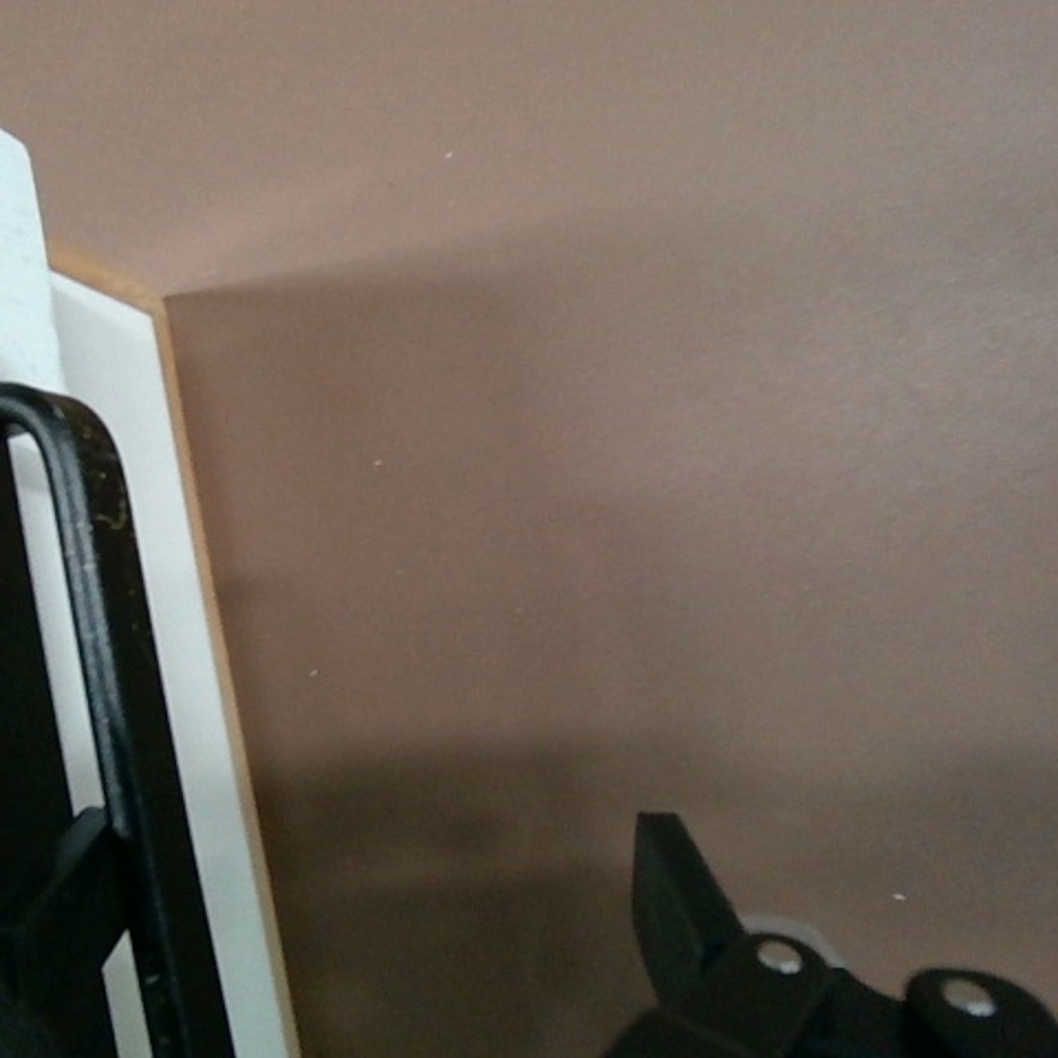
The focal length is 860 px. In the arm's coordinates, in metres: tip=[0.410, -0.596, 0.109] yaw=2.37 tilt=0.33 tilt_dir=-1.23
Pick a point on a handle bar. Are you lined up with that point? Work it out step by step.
Handle bar: pixel (113, 640)
Where the gripper would land: (514, 747)
Gap right in the picture ≈ -0.036 m
Gap up in the picture ≈ 0.044 m
Picture right, in the arm's axes = (cos(yaw), sin(yaw)) = (cos(2.37), sin(2.37)) = (-0.717, 0.697)
Picture up, in the arm's axes = (-sin(yaw), cos(yaw)) = (-0.697, -0.717)
Move = gap right × picture right + gap up × picture up = -0.036 × (-0.717, 0.697) + 0.044 × (-0.697, -0.717) = (-0.005, -0.057) m
Goal = tip + move = (0.410, -0.596) + (-0.005, -0.057) = (0.405, -0.653) m
Length of the move = √((-0.005)² + (-0.057)²) = 0.057 m
Lined up (within 0.02 m)? 0.057 ≥ 0.02, so no
